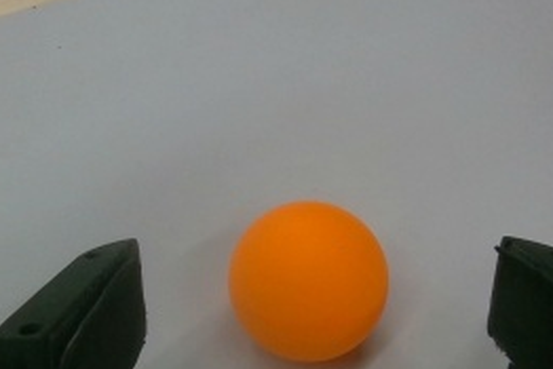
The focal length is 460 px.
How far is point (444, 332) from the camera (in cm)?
13.2
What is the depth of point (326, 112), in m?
0.182
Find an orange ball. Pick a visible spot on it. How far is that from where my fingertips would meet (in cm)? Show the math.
Where the fingertips would meet: pixel (311, 266), depth: about 11.4 cm
Orange ball: pixel (309, 279), depth: about 10.1 cm
Forward = object depth - fingertip depth = 10.1 - 11.4 = -1.3 cm
Right of the fingertips: about -0.2 cm
Down from the fingertips: about 0.2 cm
Total distance = sqrt(forward^2 + right^2 + down^2) = sqrt((-1.3)^2 + (-0.2)^2 + 0.2^2) = 1.3 cm
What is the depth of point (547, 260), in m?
0.082
